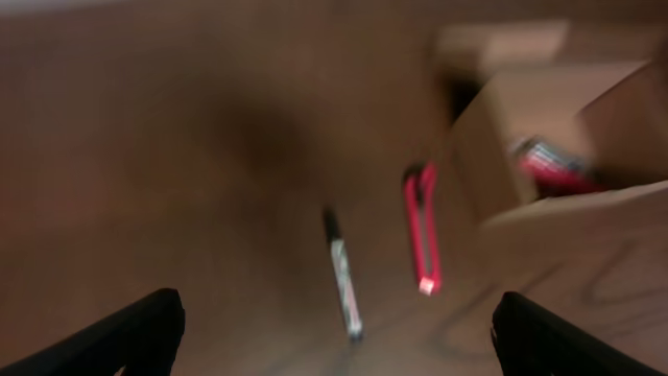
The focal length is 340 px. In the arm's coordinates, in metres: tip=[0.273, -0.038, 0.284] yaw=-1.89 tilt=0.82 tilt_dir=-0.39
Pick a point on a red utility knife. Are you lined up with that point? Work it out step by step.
Red utility knife: pixel (421, 175)
Going straight down, the gripper lands at: (313, 315)
Error right in the image ~ 0.132 m
Error up in the image ~ 0.167 m
Image right, in the arm's axes = (cos(yaw), sin(yaw)) = (cos(-1.89), sin(-1.89)) = (-0.314, -0.949)
Image up, in the arm's axes = (-sin(yaw), cos(yaw)) = (0.949, -0.314)
Move = error right * image right + error up * image up = 0.132 * (-0.314, -0.949) + 0.167 * (0.949, -0.314) = (0.117, -0.178) m
New position = tip + move = (0.273, -0.038) + (0.117, -0.178) = (0.390, -0.216) m
Distance to move = sqrt(0.117**2 + (-0.178)**2) = 0.213 m
Lined up (within 0.02 m)? 0.213 >= 0.02, so no
